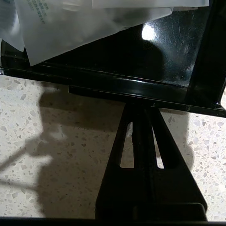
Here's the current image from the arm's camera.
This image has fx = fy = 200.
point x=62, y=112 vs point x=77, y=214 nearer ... point x=62, y=112
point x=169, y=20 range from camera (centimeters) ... 13.3
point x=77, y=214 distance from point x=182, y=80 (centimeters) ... 15.0
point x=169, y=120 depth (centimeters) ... 16.1
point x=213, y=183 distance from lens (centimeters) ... 17.9
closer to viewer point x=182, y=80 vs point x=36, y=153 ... point x=182, y=80
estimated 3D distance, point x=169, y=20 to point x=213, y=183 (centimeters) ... 14.4
